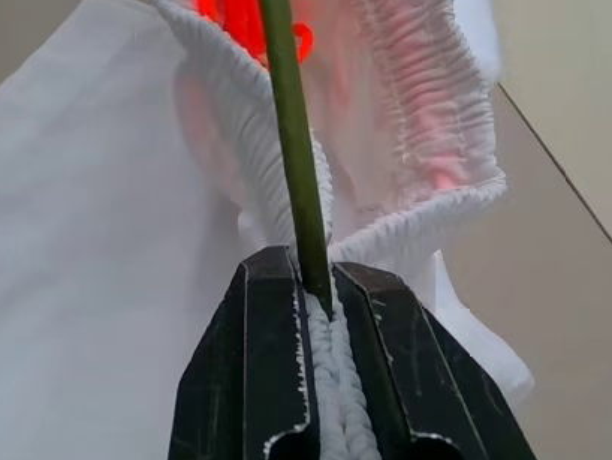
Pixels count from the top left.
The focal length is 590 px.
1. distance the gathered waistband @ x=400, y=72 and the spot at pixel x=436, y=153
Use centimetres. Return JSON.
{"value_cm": 2.1}
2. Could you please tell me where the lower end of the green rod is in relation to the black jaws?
Between the jaw tips
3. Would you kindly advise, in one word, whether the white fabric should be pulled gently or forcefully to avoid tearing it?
Gently
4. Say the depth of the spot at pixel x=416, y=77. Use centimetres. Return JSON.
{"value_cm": 13.6}
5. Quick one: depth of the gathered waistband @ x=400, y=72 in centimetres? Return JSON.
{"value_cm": 13.8}
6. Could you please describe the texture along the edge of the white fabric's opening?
Gathered, ribbed ridges
